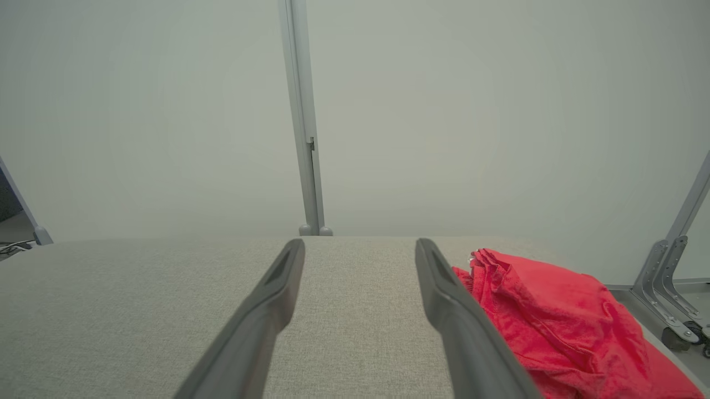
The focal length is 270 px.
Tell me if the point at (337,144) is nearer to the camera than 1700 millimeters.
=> yes
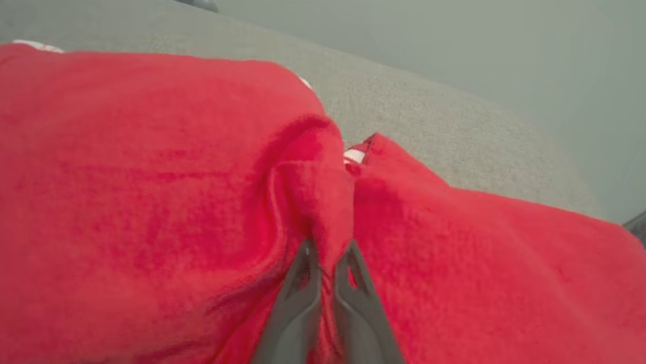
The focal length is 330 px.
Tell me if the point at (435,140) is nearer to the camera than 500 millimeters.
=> yes
